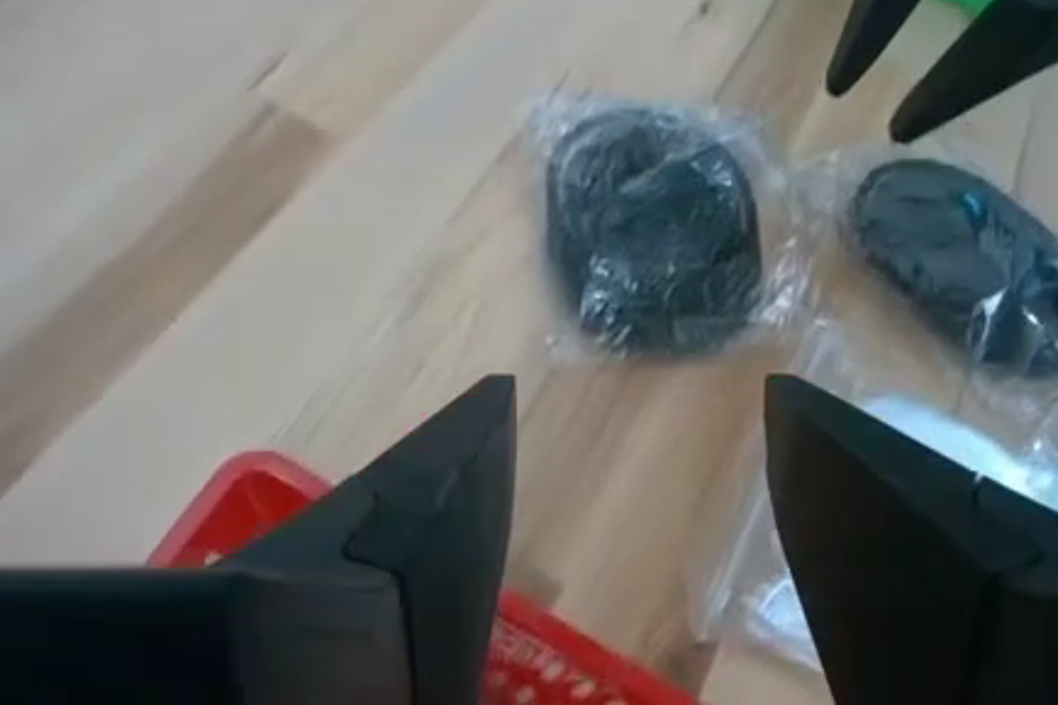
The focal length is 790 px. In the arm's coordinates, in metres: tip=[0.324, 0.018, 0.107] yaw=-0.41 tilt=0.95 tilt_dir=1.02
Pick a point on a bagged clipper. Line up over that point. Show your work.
Bagged clipper: pixel (676, 262)
Spot straight below the gripper: (534, 591)
Offset right in the image ≈ 0.042 m
Offset up in the image ≈ 0.100 m
Image right, in the arm's axes = (cos(yaw), sin(yaw)) = (cos(-0.41), sin(-0.41)) = (0.917, -0.399)
Image up, in the arm's axes = (-sin(yaw), cos(yaw)) = (0.399, 0.917)
Move = offset right × image right + offset up × image up = 0.042 × (0.917, -0.399) + 0.100 × (0.399, 0.917) = (0.078, 0.075) m
Target = tip + move = (0.324, 0.018) + (0.078, 0.075) = (0.402, 0.093) m
Length of the move = √(0.078² + 0.075²) = 0.108 m
Lined up before moving (within 0.02 m)? 0.108 ≥ 0.02, so no
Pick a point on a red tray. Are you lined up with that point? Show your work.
Red tray: pixel (552, 667)
Spot straight below the gripper: (534, 591)
Offset right in the image ≈ -0.002 m
Offset up in the image ≈ -0.023 m
Image right, in the arm's axes = (cos(yaw), sin(yaw)) = (cos(-0.41), sin(-0.41)) = (0.917, -0.399)
Image up, in the arm's axes = (-sin(yaw), cos(yaw)) = (0.399, 0.917)
Move = offset right × image right + offset up × image up = -0.002 × (0.917, -0.399) + (-0.023) × (0.399, 0.917) = (-0.011, -0.020) m
Target = tip + move = (0.324, 0.018) + (-0.011, -0.020) = (0.313, -0.002) m
Length of the move = √((-0.011)² + (-0.020)²) = 0.023 m
Lined up (within 0.02 m)? 0.023 ≥ 0.02, so no
